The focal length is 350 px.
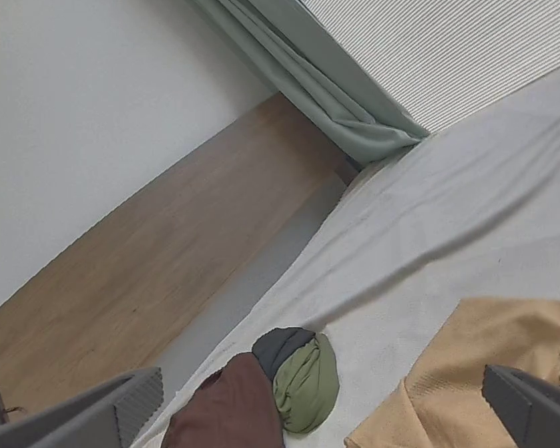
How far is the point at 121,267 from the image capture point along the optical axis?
0.950 meters

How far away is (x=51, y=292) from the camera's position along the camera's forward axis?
33.53 inches

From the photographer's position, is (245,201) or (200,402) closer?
(200,402)

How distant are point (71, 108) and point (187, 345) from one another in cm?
83.0

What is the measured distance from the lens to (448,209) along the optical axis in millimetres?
613

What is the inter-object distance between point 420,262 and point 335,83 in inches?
33.93

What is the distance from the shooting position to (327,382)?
0.467 m

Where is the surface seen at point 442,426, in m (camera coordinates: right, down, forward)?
(0.130, 0.171, 0.247)

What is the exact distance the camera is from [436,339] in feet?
1.139

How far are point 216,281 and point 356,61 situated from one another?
2.874 feet

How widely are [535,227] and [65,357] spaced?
1061 millimetres

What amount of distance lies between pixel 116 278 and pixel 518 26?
4.470ft

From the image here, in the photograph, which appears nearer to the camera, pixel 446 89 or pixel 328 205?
pixel 446 89

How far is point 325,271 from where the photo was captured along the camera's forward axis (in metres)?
0.825

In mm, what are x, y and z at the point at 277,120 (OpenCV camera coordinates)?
(-14, -402, 1319)

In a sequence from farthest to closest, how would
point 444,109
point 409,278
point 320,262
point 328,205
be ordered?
point 328,205 → point 444,109 → point 320,262 → point 409,278

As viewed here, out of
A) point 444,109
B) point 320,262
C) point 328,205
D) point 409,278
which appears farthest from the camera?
point 328,205

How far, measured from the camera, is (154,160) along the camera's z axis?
110.4 cm

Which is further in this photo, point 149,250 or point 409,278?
point 149,250

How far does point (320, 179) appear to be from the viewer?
1336 mm

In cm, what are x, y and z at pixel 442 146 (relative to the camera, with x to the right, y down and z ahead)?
(47.3, -22.4, 92.4)

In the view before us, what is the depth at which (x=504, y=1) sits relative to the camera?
2.445 ft

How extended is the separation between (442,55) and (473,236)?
0.773 metres
